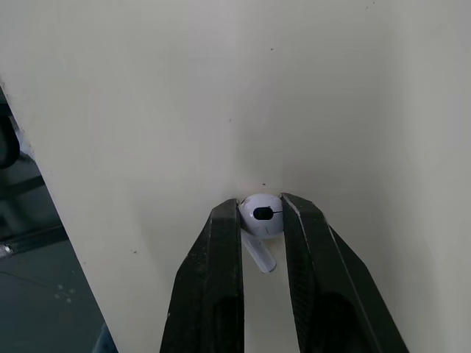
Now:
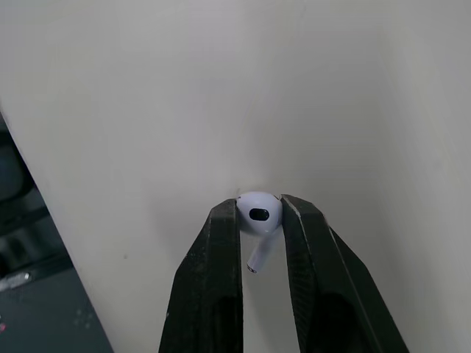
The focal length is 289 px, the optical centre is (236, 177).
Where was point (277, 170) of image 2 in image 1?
[297, 159]
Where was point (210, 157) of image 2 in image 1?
[223, 140]
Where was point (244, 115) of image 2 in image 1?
[265, 95]
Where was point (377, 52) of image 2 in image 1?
[422, 32]
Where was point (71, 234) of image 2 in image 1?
[62, 216]
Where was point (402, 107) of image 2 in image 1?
[441, 97]
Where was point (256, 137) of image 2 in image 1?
[276, 120]
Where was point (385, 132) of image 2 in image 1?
[418, 125]
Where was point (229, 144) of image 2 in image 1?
[245, 127]
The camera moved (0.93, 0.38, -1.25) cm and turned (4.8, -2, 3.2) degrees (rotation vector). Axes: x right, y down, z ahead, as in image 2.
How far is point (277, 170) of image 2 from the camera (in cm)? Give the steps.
Same point in image 1: (297, 159)
Lens distortion: small
Without the rotation = (297, 159) rotated by (-4.8, 2, -3.2) degrees = (307, 179)
Disparity in x = 307 - 277 = 30 px
Pixels from centre = 307 - 236 = 71 px
Depth = (focal length * move right - pixels from centre * move ahead) / disparity = (289 * 0.93 - 71 * (-1.25)) / 30 = (268.77 - (-88.75)) / 30 = 357.52 / 30 = 11.9 cm
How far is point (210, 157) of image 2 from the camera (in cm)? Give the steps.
Same point in image 1: (223, 140)
Lens distortion: small
Without the rotation = (223, 140) rotated by (-4.8, 2, -3.2) degrees = (232, 165)
Disparity in x = 232 - 210 = 22 px
Pixels from centre = 232 - 236 = -4 px
Depth = (focal length * move right - pixels from centre * move ahead) / disparity = (289 * 0.93 - (-4) * (-1.25)) / 22 = (268.77 - 5) / 22 = 263.77 / 22 = 12.0 cm
